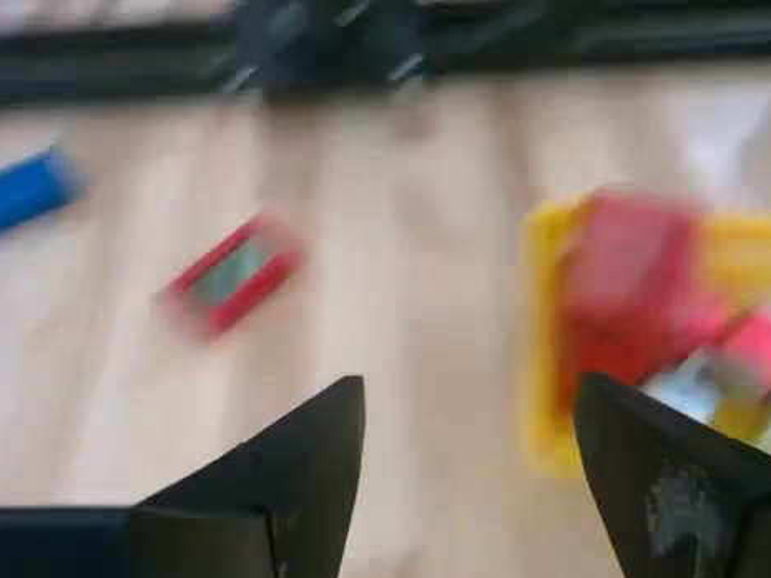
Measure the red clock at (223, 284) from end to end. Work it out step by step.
True size ≈ 7.3 cm
Edges: (188, 315), (287, 231)
Apparent size = √((287 - 188)² + (315 - 231)²) = 130 px
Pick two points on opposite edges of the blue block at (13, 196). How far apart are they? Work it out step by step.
True size ≈ 3.4 cm
Edges: (2, 169), (24, 221)
Apparent size = √((24 - 2)² + (221 - 169)²) = 56 px
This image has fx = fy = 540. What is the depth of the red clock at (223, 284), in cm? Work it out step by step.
Depth = focal length × true size / apparent size = 540 × 7.3 / 130 = 30.3 cm
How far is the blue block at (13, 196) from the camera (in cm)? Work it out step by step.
Depth = focal length × true size / apparent size = 540 × 3.4 / 56 = 32.8 cm
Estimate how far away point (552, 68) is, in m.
0.38
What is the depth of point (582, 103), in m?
0.36
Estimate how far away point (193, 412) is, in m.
0.25
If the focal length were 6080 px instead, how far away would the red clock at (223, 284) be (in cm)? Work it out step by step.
Depth = focal length × true size / apparent size = 6080 × 7.3 / 130 = 341.4 cm
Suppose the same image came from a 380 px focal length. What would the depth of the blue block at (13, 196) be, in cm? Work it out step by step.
Depth = focal length × true size / apparent size = 380 × 3.4 / 56 = 23.1 cm
